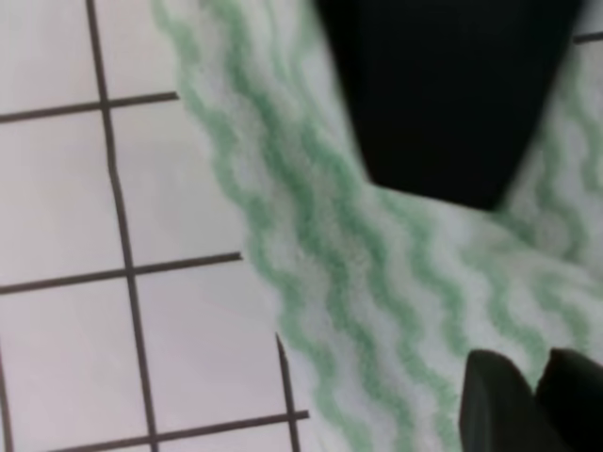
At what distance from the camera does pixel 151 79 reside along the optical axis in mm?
171

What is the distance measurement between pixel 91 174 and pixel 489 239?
0.120 m

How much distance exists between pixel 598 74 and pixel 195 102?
122 mm

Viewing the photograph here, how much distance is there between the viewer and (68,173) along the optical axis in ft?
0.557

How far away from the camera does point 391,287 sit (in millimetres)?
174

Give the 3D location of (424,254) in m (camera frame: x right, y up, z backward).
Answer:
(0.040, -0.004, -0.173)

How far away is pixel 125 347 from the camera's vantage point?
172 millimetres

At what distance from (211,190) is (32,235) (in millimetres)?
54

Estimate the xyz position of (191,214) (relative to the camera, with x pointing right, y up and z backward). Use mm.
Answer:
(-30, 9, -172)

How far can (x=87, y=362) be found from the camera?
0.171 meters

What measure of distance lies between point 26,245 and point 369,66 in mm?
114

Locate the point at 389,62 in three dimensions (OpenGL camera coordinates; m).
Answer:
(0.029, 0.054, -0.172)

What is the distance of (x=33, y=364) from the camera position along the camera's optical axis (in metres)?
0.170

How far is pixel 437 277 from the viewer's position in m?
0.172

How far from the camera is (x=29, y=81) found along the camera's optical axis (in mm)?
169

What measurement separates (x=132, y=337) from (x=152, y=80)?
77mm

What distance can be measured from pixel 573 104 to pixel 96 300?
6.07 inches

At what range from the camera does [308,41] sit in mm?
171
